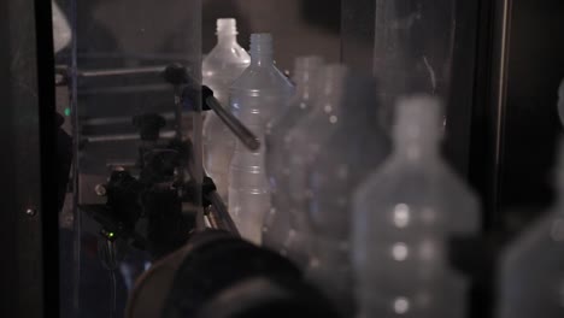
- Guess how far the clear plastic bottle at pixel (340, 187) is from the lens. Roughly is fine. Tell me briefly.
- 1.1 metres from the camera.
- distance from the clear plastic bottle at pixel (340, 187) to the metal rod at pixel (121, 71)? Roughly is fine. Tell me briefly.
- Roughly 0.6 metres.
